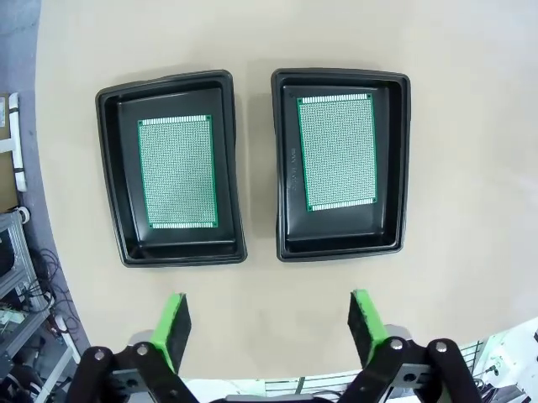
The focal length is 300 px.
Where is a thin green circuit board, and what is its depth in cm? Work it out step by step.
Location: (337, 125)
Edges: (334, 95), (343, 207)
Apparent size = sqrt((343 - 334)^2 + (207 - 95)^2) = 112 px
Actual size: about 12.0 cm
Depth = focal length * actual size / apparent size = 300 * 12.0 / 112 = 32.1 cm
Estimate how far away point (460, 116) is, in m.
0.301
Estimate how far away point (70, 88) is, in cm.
27.5
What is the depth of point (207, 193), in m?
0.314
